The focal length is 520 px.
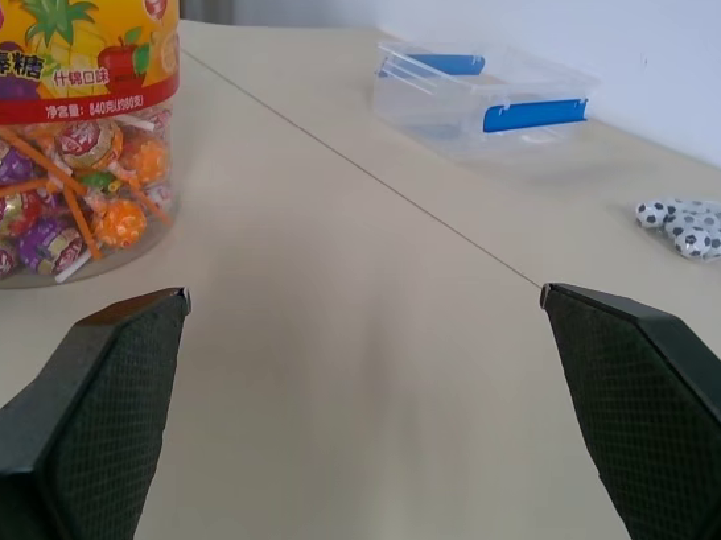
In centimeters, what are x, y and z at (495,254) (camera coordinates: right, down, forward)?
(8.3, -1.0, 32.4)

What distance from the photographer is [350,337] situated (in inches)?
9.17

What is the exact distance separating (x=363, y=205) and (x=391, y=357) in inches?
5.66

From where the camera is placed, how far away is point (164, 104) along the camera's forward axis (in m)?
0.228

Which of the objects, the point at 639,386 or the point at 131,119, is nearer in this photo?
the point at 639,386

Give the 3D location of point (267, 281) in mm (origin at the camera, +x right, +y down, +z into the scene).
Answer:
(-46, 6, 257)

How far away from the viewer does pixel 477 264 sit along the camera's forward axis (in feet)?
1.019

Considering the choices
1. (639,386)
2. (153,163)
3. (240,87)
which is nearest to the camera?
(639,386)

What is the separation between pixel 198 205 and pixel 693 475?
0.939ft

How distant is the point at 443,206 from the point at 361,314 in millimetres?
149

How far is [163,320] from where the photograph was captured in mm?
86

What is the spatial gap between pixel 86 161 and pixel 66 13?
5.7 centimetres

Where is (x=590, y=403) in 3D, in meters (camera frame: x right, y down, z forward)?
(0.038, 0.022, 0.086)

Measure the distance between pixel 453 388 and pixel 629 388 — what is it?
14.8 cm

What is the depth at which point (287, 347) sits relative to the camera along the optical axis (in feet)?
0.722

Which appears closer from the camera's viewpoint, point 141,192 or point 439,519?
point 439,519

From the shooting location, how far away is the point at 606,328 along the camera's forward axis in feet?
0.265

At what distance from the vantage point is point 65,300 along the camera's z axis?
22.5cm

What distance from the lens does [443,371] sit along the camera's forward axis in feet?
0.741

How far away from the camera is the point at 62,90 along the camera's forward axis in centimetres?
18.6

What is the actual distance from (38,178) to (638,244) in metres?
0.359

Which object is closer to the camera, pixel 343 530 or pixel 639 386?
pixel 639 386

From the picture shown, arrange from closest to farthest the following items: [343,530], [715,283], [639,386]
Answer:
[639,386]
[343,530]
[715,283]
